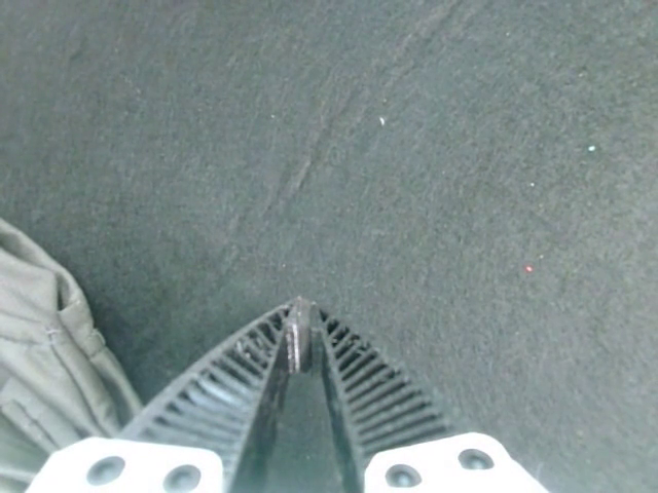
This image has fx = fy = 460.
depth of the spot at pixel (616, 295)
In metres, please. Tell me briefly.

Relative to the camera, the spot at pixel (616, 295) sits at a depth of 0.135 m.

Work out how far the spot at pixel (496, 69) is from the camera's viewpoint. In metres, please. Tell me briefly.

The camera is separated from the spot at pixel (496, 69) by 0.154 m.

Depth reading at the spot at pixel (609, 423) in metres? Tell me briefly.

The depth of the spot at pixel (609, 423) is 0.130 m.

